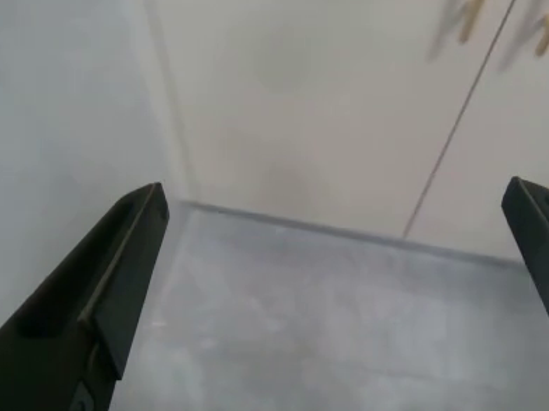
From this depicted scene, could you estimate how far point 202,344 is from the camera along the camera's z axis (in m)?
0.842

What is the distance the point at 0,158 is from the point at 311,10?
346mm

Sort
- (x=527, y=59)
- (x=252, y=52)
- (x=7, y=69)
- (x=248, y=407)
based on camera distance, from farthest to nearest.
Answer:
1. (x=248, y=407)
2. (x=252, y=52)
3. (x=527, y=59)
4. (x=7, y=69)

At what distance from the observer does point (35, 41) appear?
0.427 metres

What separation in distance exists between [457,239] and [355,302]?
23.6 centimetres

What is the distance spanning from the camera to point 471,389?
788 millimetres

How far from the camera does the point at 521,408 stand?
768 millimetres

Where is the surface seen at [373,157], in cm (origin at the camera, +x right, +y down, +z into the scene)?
(14.9, -7.1, 67.3)

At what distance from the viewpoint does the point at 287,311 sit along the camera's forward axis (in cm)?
88.2

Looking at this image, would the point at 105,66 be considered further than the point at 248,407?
No

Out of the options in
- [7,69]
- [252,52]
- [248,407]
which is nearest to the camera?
[7,69]

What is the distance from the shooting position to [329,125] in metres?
0.640

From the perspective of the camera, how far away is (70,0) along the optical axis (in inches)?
18.16

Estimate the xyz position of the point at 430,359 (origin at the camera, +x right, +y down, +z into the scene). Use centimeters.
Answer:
(29.5, 29.4, 82.2)

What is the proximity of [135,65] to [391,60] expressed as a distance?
331 millimetres

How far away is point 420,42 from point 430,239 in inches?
16.51

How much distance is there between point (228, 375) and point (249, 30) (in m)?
0.585

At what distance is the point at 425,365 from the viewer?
32.17 inches

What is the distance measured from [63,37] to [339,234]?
0.651 metres

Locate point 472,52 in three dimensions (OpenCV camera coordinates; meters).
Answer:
(0.224, -0.173, 0.498)

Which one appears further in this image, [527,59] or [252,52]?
[252,52]

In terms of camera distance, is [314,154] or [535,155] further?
[314,154]

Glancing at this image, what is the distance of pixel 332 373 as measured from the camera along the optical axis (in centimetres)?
81.2
